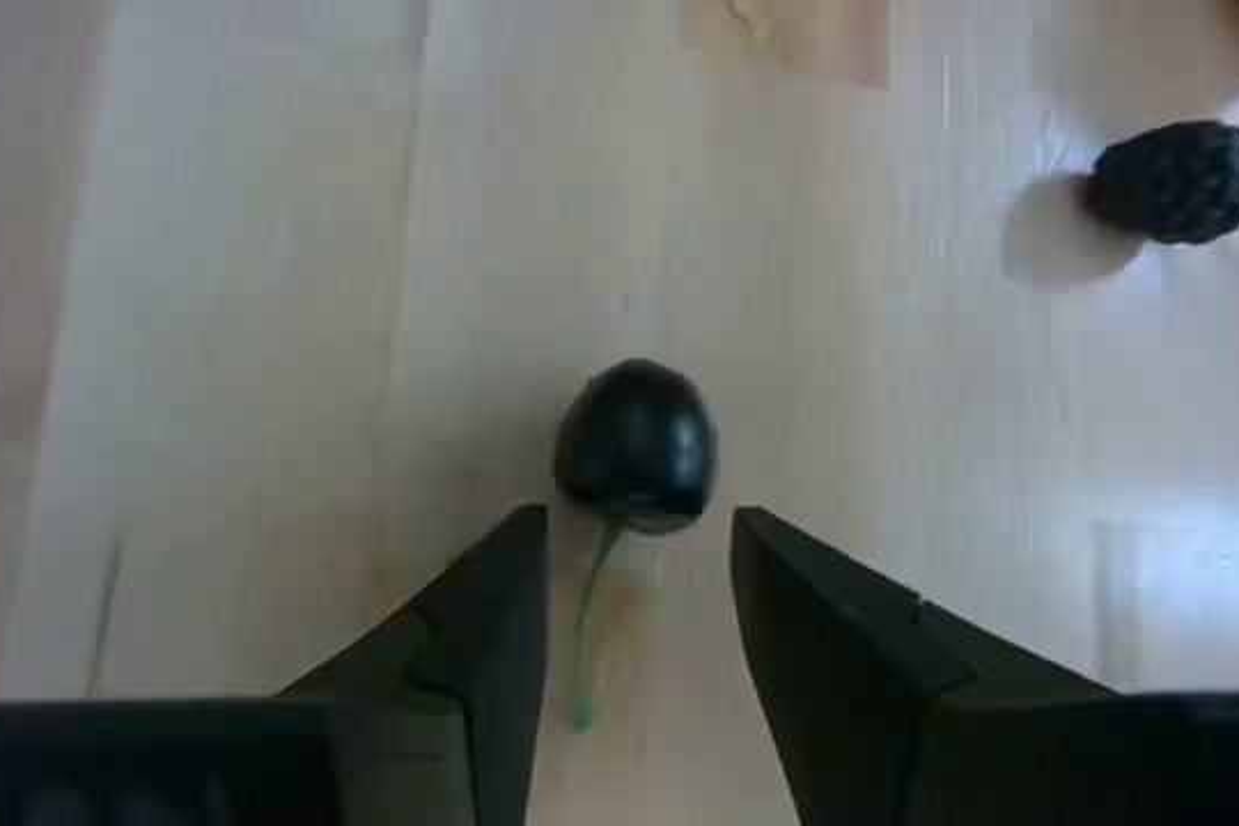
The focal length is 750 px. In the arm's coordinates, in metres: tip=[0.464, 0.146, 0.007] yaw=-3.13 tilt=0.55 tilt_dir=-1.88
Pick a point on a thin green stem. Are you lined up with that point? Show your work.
Thin green stem: pixel (583, 627)
Where the gripper would land: (658, 537)
Gap right in the picture ≈ -0.008 m
Gap up in the picture ≈ -0.014 m
Picture right, in the arm's axes = (cos(yaw), sin(yaw)) = (cos(-3.13), sin(-3.13)) = (-1.000, -0.012)
Picture up, in the arm's axes = (-sin(yaw), cos(yaw)) = (0.012, -1.000)
Move = gap right × picture right + gap up × picture up = -0.008 × (-1.000, -0.012) + (-0.014) × (0.012, -1.000) = (0.008, 0.014) m
Target = tip + move = (0.464, 0.146) + (0.008, 0.014) = (0.472, 0.160) m
Distance to move = √(0.008² + 0.014²) = 0.016 m
Lined up (within 0.02 m)? 0.016 < 0.02, so yes
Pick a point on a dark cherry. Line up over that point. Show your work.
Dark cherry: pixel (639, 441)
Where the gripper would land: (658, 537)
Gap right in the picture ≈ -0.005 m
Gap up in the picture ≈ 0.013 m
Picture right, in the arm's axes = (cos(yaw), sin(yaw)) = (cos(-3.13), sin(-3.13)) = (-1.000, -0.012)
Picture up, in the arm's axes = (-sin(yaw), cos(yaw)) = (0.012, -1.000)
Move = gap right × picture right + gap up × picture up = -0.005 × (-1.000, -0.012) + 0.013 × (0.012, -1.000) = (0.005, -0.013) m
Target = tip + move = (0.464, 0.146) + (0.005, -0.013) = (0.469, 0.133) m
Distance to move = √(0.005² + (-0.013)²) = 0.014 m
Lined up before moving (within 0.02 m)? 0.014 < 0.02, so yes
